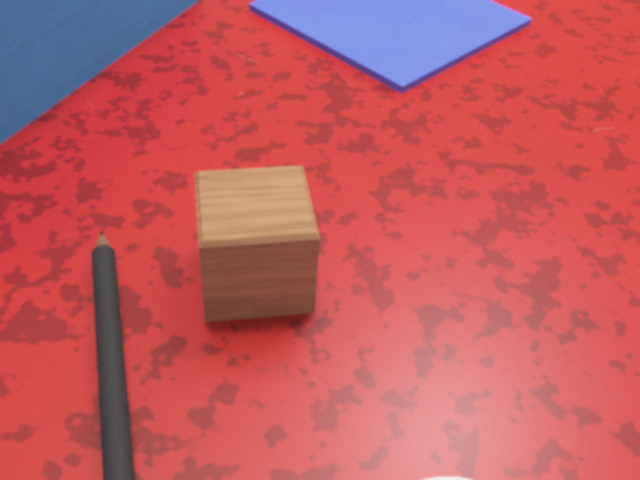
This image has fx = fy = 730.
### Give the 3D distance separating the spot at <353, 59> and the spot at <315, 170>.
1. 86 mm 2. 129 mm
1.

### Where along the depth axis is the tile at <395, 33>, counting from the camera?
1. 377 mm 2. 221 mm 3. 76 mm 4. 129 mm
1.

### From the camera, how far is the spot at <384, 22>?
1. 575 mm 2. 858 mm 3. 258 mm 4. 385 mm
4.

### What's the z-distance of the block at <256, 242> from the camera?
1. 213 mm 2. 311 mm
1.

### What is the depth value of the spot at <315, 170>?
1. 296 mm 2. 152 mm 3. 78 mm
1.

